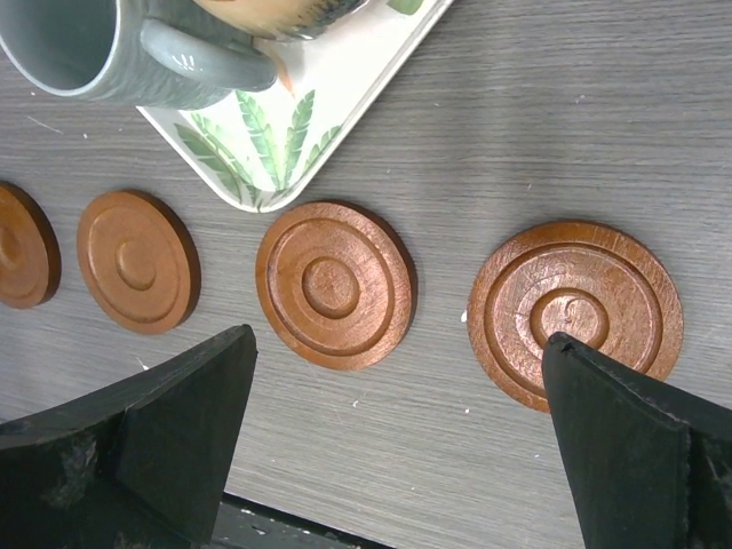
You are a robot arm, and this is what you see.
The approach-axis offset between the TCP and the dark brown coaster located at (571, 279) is 8.3 centimeters.
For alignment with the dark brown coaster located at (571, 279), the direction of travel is right.
